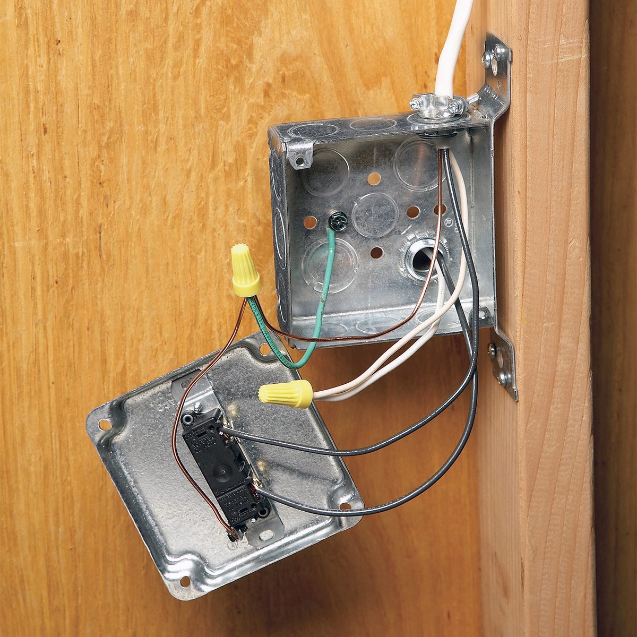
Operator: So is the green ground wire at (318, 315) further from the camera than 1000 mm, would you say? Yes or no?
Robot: No.
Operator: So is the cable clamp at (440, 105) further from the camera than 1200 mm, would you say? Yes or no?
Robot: No.
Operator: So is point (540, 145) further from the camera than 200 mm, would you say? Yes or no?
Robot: Yes.
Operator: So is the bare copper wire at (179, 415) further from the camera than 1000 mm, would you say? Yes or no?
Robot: No.
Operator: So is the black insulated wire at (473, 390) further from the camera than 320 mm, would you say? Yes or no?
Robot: Yes.
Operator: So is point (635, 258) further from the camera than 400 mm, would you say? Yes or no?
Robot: Yes.
